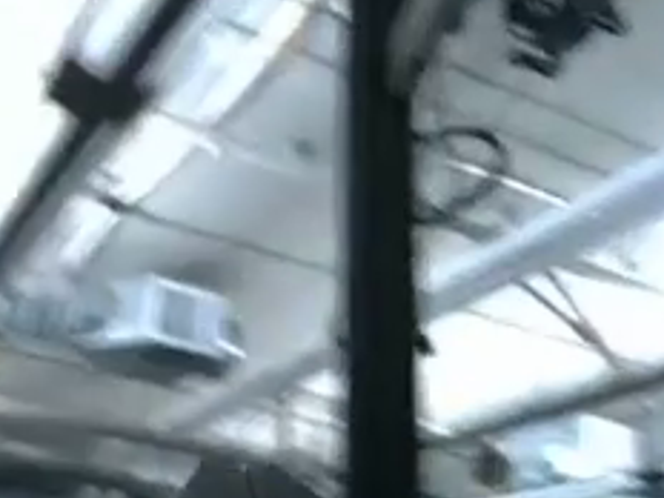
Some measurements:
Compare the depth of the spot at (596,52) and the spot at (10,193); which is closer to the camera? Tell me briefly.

Pretty sure it's the spot at (10,193).

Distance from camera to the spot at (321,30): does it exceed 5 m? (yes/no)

No

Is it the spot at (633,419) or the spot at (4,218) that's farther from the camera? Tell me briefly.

That would be the spot at (633,419).

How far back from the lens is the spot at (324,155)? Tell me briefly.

That's 3.17 m.

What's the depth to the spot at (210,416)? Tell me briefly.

I'd say 4.12 m.

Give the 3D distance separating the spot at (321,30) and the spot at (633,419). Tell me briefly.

2.63 m or so.

